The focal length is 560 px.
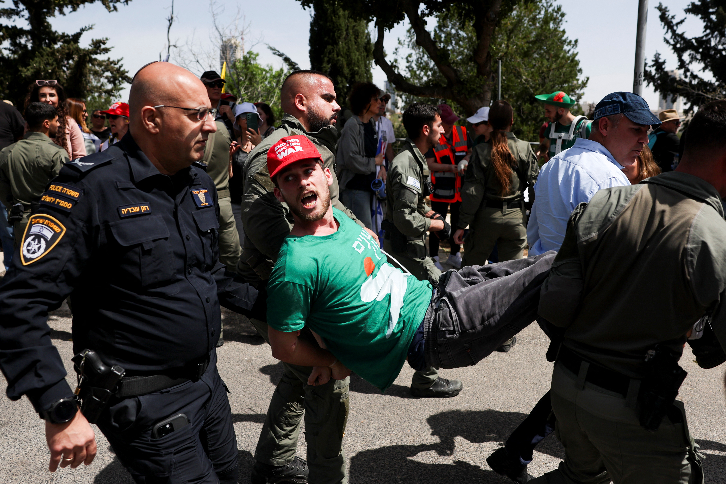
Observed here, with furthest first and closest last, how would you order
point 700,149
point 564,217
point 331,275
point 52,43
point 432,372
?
point 52,43
point 432,372
point 564,217
point 331,275
point 700,149

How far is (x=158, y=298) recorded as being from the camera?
1938 mm

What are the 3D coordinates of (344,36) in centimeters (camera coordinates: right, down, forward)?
(-71, -800, 2179)

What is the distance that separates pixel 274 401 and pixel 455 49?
24703mm

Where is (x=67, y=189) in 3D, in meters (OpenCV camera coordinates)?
(-0.96, -0.17, 1.83)

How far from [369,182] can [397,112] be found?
3022cm

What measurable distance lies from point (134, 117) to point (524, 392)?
3.45 m

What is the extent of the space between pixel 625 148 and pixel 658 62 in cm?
1870

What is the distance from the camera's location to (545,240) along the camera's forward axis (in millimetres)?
2755

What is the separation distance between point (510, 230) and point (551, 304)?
3450 mm

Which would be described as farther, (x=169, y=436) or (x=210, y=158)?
(x=210, y=158)

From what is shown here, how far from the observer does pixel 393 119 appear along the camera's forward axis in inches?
1077

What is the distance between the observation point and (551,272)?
2018 millimetres

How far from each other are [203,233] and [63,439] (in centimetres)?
84

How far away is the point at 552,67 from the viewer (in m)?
24.2

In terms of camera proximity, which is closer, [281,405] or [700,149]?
[700,149]

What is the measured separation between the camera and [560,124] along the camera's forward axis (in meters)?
6.81

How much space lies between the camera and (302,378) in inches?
112

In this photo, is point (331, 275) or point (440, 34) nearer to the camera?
point (331, 275)

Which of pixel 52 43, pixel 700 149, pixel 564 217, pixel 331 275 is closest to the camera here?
pixel 700 149

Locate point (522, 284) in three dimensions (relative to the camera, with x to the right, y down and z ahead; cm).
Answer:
(62, 16, 215)

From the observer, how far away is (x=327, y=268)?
217 cm

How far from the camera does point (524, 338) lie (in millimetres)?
5489
